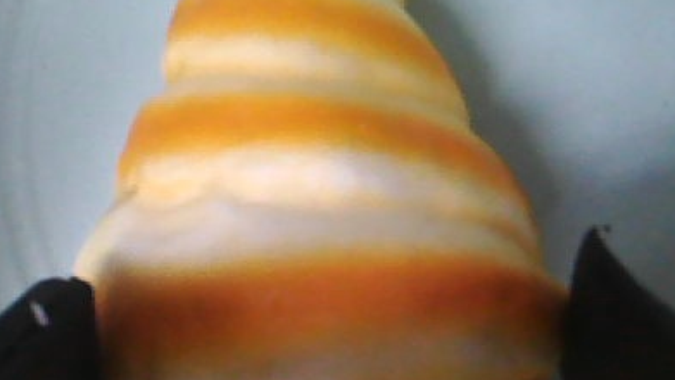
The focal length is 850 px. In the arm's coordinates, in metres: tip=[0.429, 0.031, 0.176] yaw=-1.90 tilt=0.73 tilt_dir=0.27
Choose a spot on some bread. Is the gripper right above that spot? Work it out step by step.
Bread: at (325, 280)
Spot straight below the gripper: (332, 337)
Gap right in the image ≈ 0.004 m
Gap up in the image ≈ 0.008 m
Image right, in the arm's axes = (cos(yaw), sin(yaw)) = (cos(-1.90), sin(-1.90)) = (-0.323, -0.946)
Image up, in the arm's axes = (-sin(yaw), cos(yaw)) = (0.946, -0.323)
Move = gap right * image right + gap up * image up = 0.004 * (-0.323, -0.946) + 0.008 * (0.946, -0.323) = (0.006, -0.006) m
Target = tip + move = (0.429, 0.031) + (0.006, -0.006) = (0.435, 0.025) m
Distance to move = sqrt(0.006^2 + (-0.006)^2) = 0.008 m
Lined up (within 0.02 m)? 0.008 < 0.02, so yes
